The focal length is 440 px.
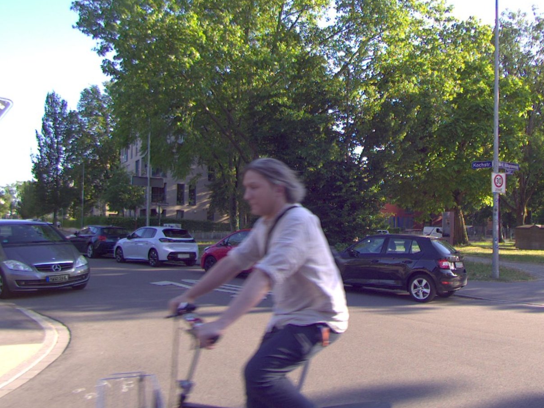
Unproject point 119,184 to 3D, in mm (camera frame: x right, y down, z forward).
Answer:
(-14907, -1816, 46154)

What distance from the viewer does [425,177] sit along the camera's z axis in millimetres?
25664

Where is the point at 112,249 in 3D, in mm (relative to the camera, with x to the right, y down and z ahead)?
(-7675, 2176, 22565)

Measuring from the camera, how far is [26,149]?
151 ft

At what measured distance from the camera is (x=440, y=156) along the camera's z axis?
25265 mm

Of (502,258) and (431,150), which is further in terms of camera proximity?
(431,150)

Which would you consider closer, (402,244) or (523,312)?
(523,312)

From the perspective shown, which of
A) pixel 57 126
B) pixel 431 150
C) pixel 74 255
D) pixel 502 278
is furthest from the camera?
pixel 57 126

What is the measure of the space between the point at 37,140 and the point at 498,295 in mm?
45702

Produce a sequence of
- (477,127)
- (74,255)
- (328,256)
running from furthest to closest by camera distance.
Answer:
(477,127) > (74,255) > (328,256)

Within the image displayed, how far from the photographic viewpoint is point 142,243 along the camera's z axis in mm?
17024

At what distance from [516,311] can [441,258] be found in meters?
1.99

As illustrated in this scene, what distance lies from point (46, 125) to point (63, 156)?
10.7 feet

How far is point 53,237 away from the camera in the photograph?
427 inches

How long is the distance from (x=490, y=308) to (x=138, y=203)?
148 feet

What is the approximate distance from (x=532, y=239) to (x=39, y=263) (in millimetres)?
29031

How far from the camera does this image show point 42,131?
45.5m

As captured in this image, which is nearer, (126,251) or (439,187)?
(126,251)

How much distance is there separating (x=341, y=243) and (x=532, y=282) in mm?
11528

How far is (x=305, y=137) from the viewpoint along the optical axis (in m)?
19.5

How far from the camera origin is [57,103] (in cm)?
4733

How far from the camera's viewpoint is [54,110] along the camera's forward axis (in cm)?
4636

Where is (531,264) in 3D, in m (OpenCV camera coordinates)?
(9.28, 2.06, 14.89)
